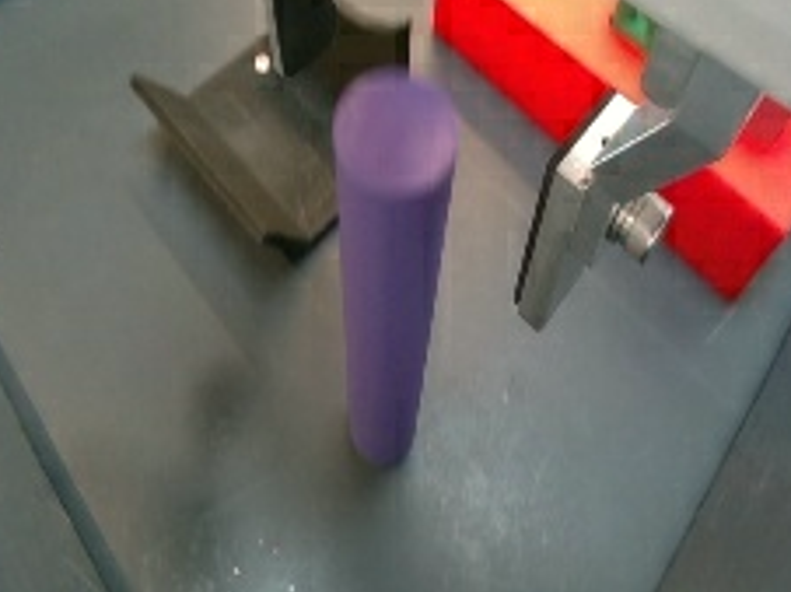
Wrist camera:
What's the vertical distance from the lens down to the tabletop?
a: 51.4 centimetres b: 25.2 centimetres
b
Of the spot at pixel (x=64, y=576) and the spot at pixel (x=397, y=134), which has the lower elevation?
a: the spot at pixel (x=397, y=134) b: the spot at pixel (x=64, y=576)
b
